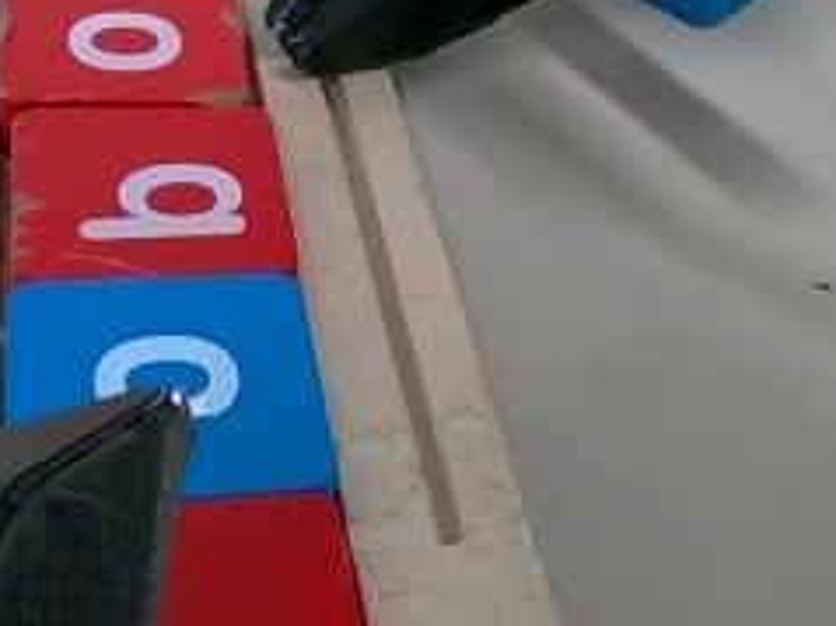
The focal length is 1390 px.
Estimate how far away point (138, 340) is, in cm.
14.3
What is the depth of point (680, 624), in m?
0.144
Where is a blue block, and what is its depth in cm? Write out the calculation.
Position in the image: (225, 340)
Endpoints: (5, 386), (320, 386)
Apparent span = 320 - 5 = 315 px
Physical span ≈ 3.1 cm
Distance = focal length × physical span / apparent span = 1390 × 3.1 / 315 = 13.7 cm
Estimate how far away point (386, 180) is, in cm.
18.1
